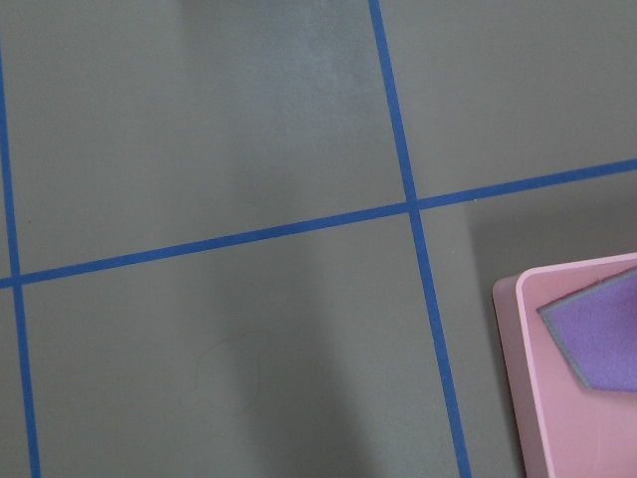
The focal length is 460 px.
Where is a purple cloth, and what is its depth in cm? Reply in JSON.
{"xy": [591, 324], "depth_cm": 40.2}
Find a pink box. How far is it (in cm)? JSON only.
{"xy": [578, 430], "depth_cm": 39.8}
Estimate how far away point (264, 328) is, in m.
0.433
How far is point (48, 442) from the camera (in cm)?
44.8
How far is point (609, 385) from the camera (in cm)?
38.3
